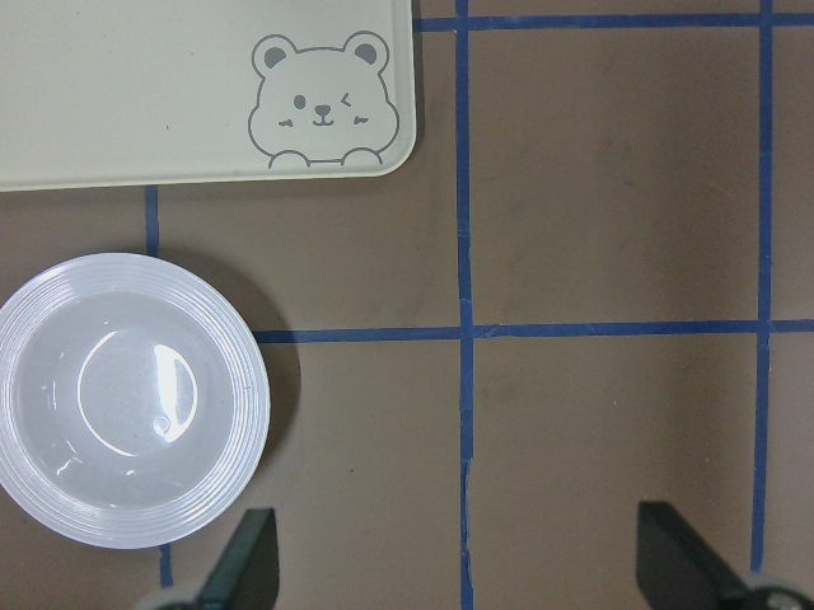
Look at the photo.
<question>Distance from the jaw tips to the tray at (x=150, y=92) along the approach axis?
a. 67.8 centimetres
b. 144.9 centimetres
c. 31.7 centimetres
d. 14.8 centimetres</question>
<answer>c</answer>
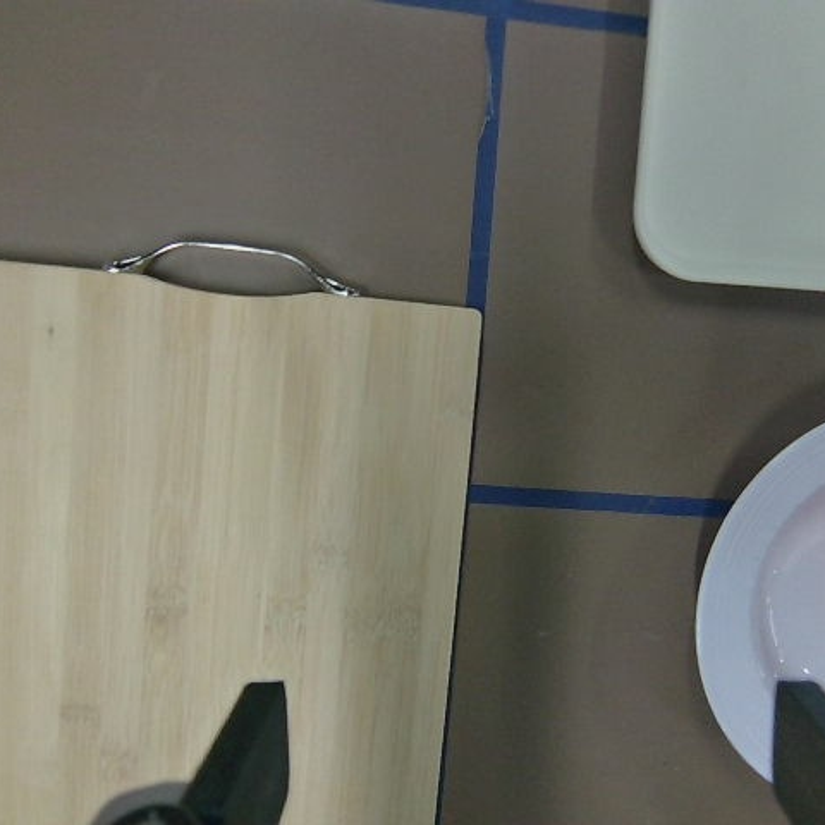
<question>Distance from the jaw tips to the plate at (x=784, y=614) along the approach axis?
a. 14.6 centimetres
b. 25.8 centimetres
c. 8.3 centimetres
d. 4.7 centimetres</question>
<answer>b</answer>
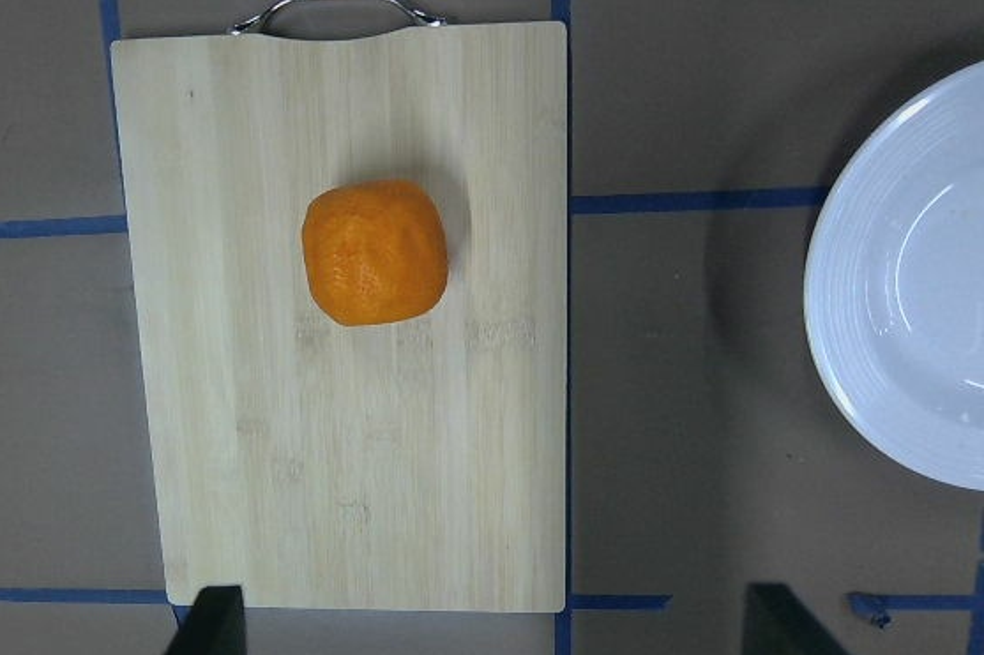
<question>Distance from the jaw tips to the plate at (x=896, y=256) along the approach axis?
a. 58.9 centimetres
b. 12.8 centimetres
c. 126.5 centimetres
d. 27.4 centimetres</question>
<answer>d</answer>
